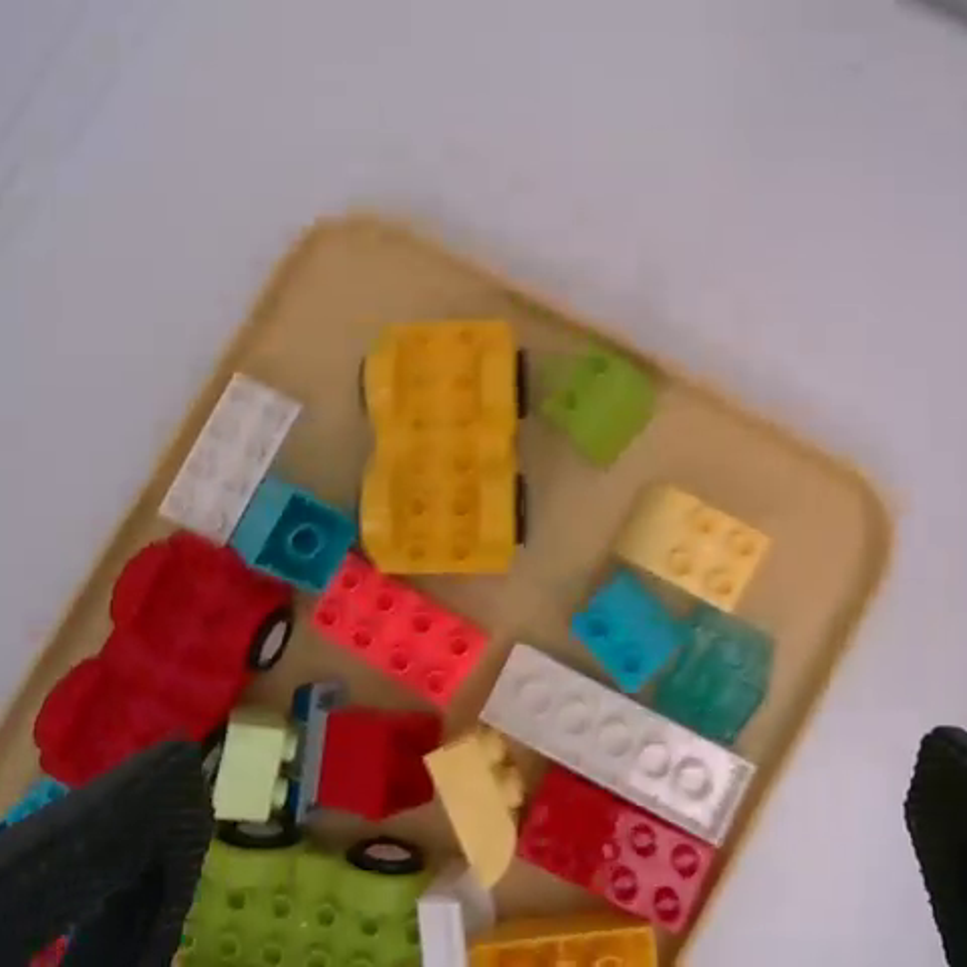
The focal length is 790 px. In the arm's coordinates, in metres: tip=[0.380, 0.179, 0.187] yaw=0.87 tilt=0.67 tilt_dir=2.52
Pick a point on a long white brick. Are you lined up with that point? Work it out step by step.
Long white brick: pixel (619, 740)
Going straight down, the gripper lands at: (595, 700)
Error right in the image ≈ 0.008 m
Error up in the image ≈ -0.014 m
Image right, in the arm's axes = (cos(yaw), sin(yaw)) = (cos(0.87), sin(0.87)) = (0.645, 0.764)
Image up, in the arm's axes = (-sin(yaw), cos(yaw)) = (-0.764, 0.645)
Move = error right · image right + error up · image up = 0.008 · (0.645, 0.764) + (-0.014) · (-0.764, 0.645) = (0.016, -0.003) m
Goal = tip + move = (0.380, 0.179) + (0.016, -0.003) = (0.396, 0.176) m
Length of the move = √(0.016² + (-0.003)²) = 0.016 m
Lined up (within 0.02 m)? 0.016 < 0.02, so yes
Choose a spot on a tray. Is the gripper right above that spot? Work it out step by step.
Tray: pixel (841, 528)
Going straight down, the gripper lands at: (595, 700)
Error right in the image ≈ 0.097 m
Error up in the image ≈ 0.065 m
Image right, in the arm's axes = (cos(yaw), sin(yaw)) = (cos(0.87), sin(0.87)) = (0.645, 0.764)
Image up, in the arm's axes = (-sin(yaw), cos(yaw)) = (-0.764, 0.645)
Move = error right · image right + error up · image up = 0.097 · (0.645, 0.764) + 0.065 · (-0.764, 0.645) = (0.013, 0.116) m
Goal = tip + move = (0.380, 0.179) + (0.013, 0.116) = (0.393, 0.295) m
Length of the move = √(0.013² + 0.116²) = 0.117 m
Lined up (within 0.02 m)? 0.117 ≥ 0.02, so no
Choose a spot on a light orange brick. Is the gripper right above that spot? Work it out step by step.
Light orange brick: pixel (696, 546)
Going straight down, the gripper lands at: (595, 700)
Error right in the image ≈ 0.038 m
Error up in the image ≈ 0.056 m
Image right, in the arm's axes = (cos(yaw), sin(yaw)) = (cos(0.87), sin(0.87)) = (0.645, 0.764)
Image up, in the arm's axes = (-sin(yaw), cos(yaw)) = (-0.764, 0.645)
Move = error right · image right + error up · image up = 0.038 · (0.645, 0.764) + 0.056 · (-0.764, 0.645) = (-0.018, 0.065) m
Goal = tip + move = (0.380, 0.179) + (-0.018, 0.065) = (0.362, 0.244) m
Length of the move = √((-0.018)² + 0.065²) = 0.067 m
Lined up (within 0.02 m)? 0.067 ≥ 0.02, so no
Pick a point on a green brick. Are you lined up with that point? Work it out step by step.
Green brick: pixel (599, 399)
Going straight down, the gripper lands at: (595, 700)
Error right in the image ≈ 0.003 m
Error up in the image ≈ 0.111 m
Image right, in the arm's axes = (cos(yaw), sin(yaw)) = (cos(0.87), sin(0.87)) = (0.645, 0.764)
Image up, in the arm's axes = (-sin(yaw), cos(yaw)) = (-0.764, 0.645)
Move = error right · image right + error up · image up = 0.003 · (0.645, 0.764) + 0.111 · (-0.764, 0.645) = (-0.083, 0.074) m
Goal = tip + move = (0.380, 0.179) + (-0.083, 0.074) = (0.297, 0.253) m
Length of the move = √((-0.083)² + 0.074²) = 0.111 m
Lined up (within 0.02 m)? 0.111 ≥ 0.02, so no
